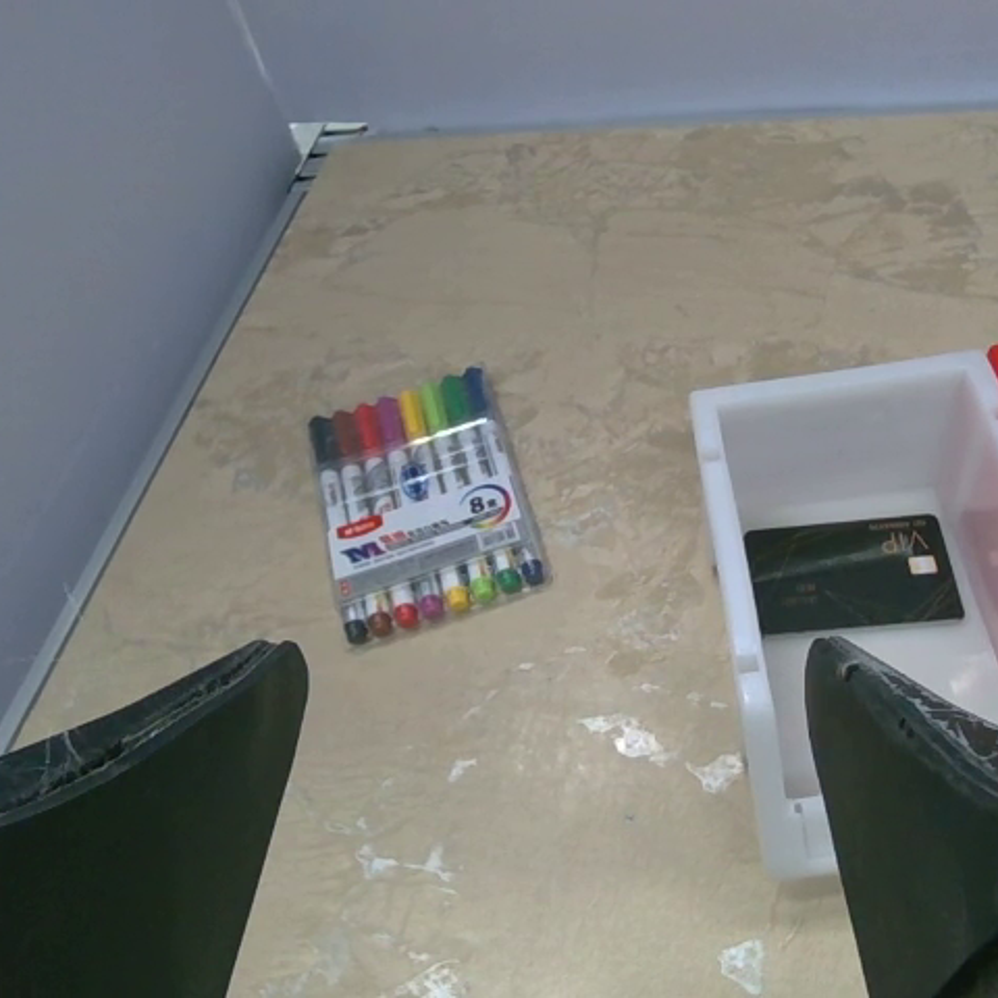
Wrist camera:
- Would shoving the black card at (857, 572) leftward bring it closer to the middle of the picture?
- Yes.
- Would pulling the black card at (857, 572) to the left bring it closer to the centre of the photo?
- Yes.
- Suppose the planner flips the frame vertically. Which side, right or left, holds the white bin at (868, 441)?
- Right.
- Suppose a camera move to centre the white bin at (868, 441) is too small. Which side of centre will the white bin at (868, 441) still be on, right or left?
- Right.
